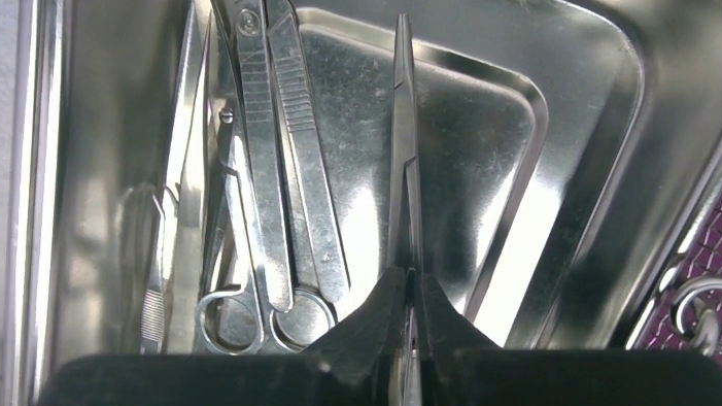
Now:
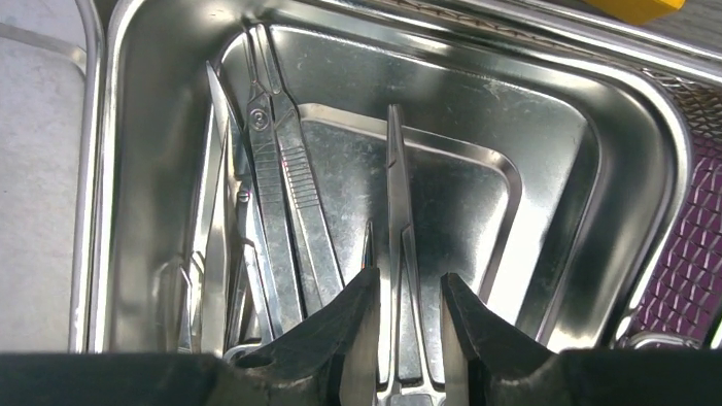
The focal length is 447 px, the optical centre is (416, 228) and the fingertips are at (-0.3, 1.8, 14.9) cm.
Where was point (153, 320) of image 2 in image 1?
[116, 255]
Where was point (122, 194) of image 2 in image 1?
[75, 108]
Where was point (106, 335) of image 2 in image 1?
[54, 268]
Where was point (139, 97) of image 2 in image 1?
out of view
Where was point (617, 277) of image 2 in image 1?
[661, 225]
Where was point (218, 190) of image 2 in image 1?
[196, 106]
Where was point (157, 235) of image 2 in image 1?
[120, 157]
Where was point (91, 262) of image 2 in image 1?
[33, 187]
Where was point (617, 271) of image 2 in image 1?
[661, 217]
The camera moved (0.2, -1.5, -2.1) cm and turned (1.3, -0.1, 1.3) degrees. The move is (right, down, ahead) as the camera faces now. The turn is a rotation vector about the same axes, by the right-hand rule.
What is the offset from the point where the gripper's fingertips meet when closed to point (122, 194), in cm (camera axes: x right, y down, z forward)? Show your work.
Match in image 1: (75, 108)
Lens distortion: small
Corrected for the turn = (75, 108) rotated by (-1.3, 0.1, -1.3) degrees = (76, 127)
Shift in y = 127 − 194 = -67 px
Pixels from centre = 127 − 228 = -101 px
Depth = (focal length × move down − pixels from centre × move ahead) ÷ shift = (447 × (-1.5) − (-101) × (-2.1)) ÷ (-67) = (-670.5 − 212.1) ÷ (-67) = -882.6 ÷ (-67) = 13.2 cm
Right of the camera = (x − centre x) × depth ÷ focal length = (122 − 416) × 13.2 ÷ 447 = -8.7 cm
Down from the camera = (y − centre y) × depth ÷ focal length = (194 − 228) × 13.2 ÷ 447 = -1.0 cm
From the fingertips = (right, down, depth) − fingertips = (-8.7, -1.0, 13.2) − (-0.3, 1.8, 14.9) = (-8.4, -2.8, -1.7) cm
If I closed now, would that point be between the fingertips? no
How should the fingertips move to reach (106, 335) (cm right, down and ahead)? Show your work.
Match in image 1: (54, 268)
Lens distortion: small
Corrected for the turn = (54, 268) rotated by (-1.3, 0.1, -1.3) degrees = (56, 286)
Shift in x = 56 − 106 = -50 px
Pixels from centre = 56 − 416 = -360 px
Depth = (focal length × move right − pixels from centre × move ahead) ÷ shift = (447 × 0.2 − (-360) × (-2.1)) ÷ (-50) = (89.4 − 756) ÷ (-50) = -666.6 ÷ (-50) = 13.3 cm
Right of the camera ≈ -9.4 cm
Down from the camera ≈ 3.2 cm
From the fingertips = (right, down, depth) − fingertips = (-9.4, 3.2, 13.3) − (-0.3, 1.8, 14.9) = (-9.1, 1.4, -1.6) cm
If I closed now, would that point be between the fingertips? no
